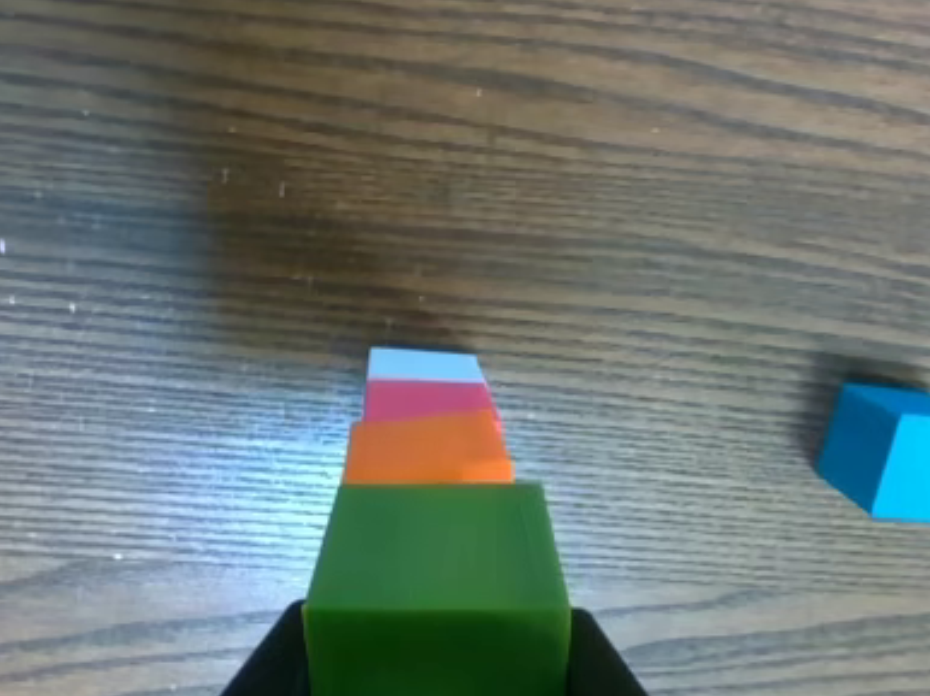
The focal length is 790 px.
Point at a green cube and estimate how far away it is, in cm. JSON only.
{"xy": [434, 605], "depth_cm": 7.8}
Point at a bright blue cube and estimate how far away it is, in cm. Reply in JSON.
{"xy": [911, 449], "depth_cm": 18.0}
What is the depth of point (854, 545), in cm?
21.6
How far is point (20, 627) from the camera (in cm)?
20.8
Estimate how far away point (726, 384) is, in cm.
20.0
